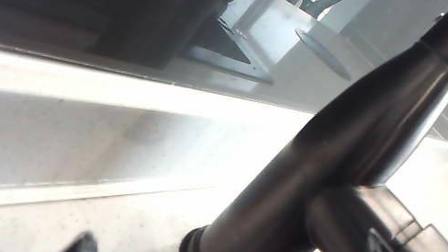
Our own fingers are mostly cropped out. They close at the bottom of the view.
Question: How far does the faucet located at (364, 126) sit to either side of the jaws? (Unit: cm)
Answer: right: 4.6 centimeters

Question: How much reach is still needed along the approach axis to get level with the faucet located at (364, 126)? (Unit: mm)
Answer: 71 millimeters

